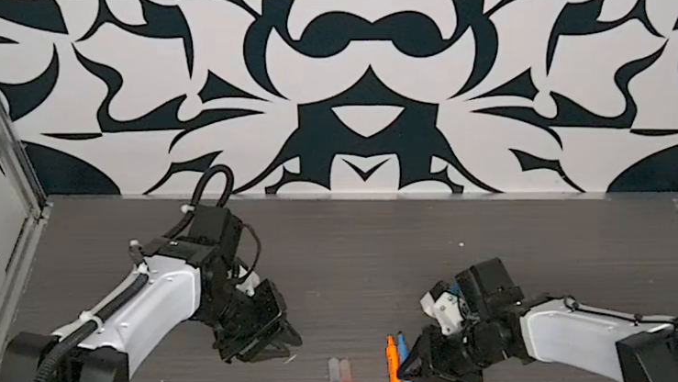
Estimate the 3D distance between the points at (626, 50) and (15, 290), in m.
1.048
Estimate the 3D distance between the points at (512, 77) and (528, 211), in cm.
24.8
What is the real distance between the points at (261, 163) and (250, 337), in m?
0.464
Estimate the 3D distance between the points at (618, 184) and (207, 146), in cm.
73.7
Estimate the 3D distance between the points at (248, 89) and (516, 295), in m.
0.551
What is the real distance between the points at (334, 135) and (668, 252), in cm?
61.2
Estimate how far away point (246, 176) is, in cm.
124.6
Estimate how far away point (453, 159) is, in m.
1.222
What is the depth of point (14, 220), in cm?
125.1
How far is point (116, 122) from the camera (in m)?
1.152
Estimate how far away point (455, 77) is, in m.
1.095
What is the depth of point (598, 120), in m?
1.155
